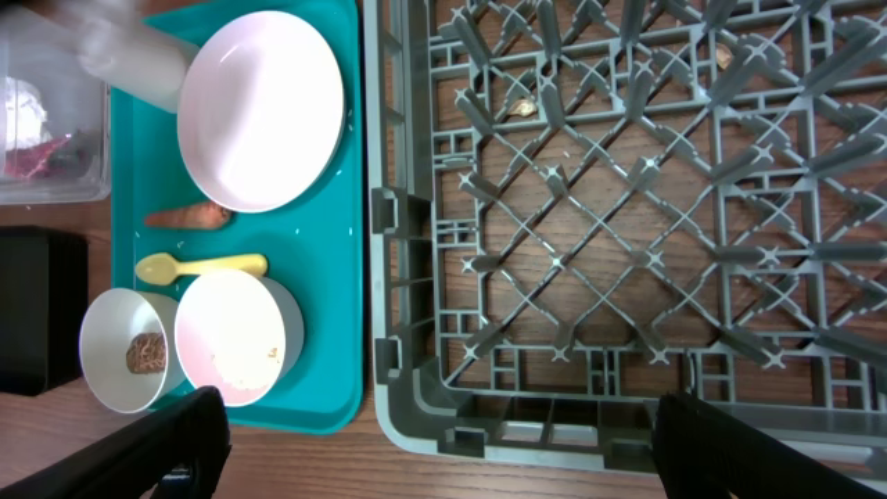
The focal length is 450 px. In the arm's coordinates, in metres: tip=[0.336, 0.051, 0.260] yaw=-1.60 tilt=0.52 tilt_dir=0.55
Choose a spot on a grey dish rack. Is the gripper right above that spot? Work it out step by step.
Grey dish rack: pixel (426, 397)
Where the gripper would land: (543, 295)
Gap right in the image ≈ -0.077 m
Gap up in the image ≈ -0.071 m
Image right, in the arm's axes = (cos(yaw), sin(yaw)) = (cos(-1.60), sin(-1.60)) = (-0.029, -1.000)
Image up, in the arm's axes = (-sin(yaw), cos(yaw)) = (1.000, -0.029)
Move = gap right · image right + gap up · image up = -0.077 · (-0.029, -1.000) + (-0.071) · (1.000, -0.029) = (-0.069, 0.079) m
Goal = tip + move = (0.336, 0.051) + (-0.069, 0.079) = (0.267, 0.130) m
Distance to move = √((-0.069)² + 0.079²) = 0.105 m
Lined up (within 0.02 m)? 0.105 ≥ 0.02, so no
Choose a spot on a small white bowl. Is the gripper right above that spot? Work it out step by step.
Small white bowl: pixel (239, 318)
Where the gripper would land: (543, 295)
Gap right in the image ≈ -0.275 m
Gap up in the image ≈ -0.031 m
Image right, in the arm's axes = (cos(yaw), sin(yaw)) = (cos(-1.60), sin(-1.60)) = (-0.029, -1.000)
Image up, in the arm's axes = (-sin(yaw), cos(yaw)) = (1.000, -0.029)
Move = gap right · image right + gap up · image up = -0.275 · (-0.029, -1.000) + (-0.031) · (1.000, -0.029) = (-0.023, 0.276) m
Goal = tip + move = (0.336, 0.051) + (-0.023, 0.276) = (0.313, 0.327) m
Distance to move = √((-0.023)² + 0.276²) = 0.277 m
Lined up (within 0.02 m)? 0.277 ≥ 0.02, so no
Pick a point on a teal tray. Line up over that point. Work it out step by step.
Teal tray: pixel (306, 234)
Where the gripper would land: (543, 295)
Gap right in the image ≈ -0.214 m
Gap up in the image ≈ 0.047 m
Image right, in the arm's axes = (cos(yaw), sin(yaw)) = (cos(-1.60), sin(-1.60)) = (-0.029, -1.000)
Image up, in the arm's axes = (-sin(yaw), cos(yaw)) = (1.000, -0.029)
Move = gap right · image right + gap up · image up = -0.214 · (-0.029, -1.000) + 0.047 · (1.000, -0.029) = (0.053, 0.213) m
Goal = tip + move = (0.336, 0.051) + (0.053, 0.213) = (0.389, 0.264) m
Distance to move = √(0.053² + 0.213²) = 0.219 m
Lined up to begin with (within 0.02 m)? 0.219 ≥ 0.02, so no
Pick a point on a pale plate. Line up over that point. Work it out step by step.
Pale plate: pixel (264, 94)
Where the gripper would land: (543, 295)
Gap right in the image ≈ -0.262 m
Gap up in the image ≈ 0.180 m
Image right, in the arm's axes = (cos(yaw), sin(yaw)) = (cos(-1.60), sin(-1.60)) = (-0.029, -1.000)
Image up, in the arm's axes = (-sin(yaw), cos(yaw)) = (1.000, -0.029)
Move = gap right · image right + gap up · image up = -0.262 · (-0.029, -1.000) + 0.180 · (1.000, -0.029) = (0.188, 0.257) m
Goal = tip + move = (0.336, 0.051) + (0.188, 0.257) = (0.524, 0.308) m
Distance to move = √(0.188² + 0.257²) = 0.318 m
Lined up to begin with (within 0.02 m)? 0.318 ≥ 0.02, so no
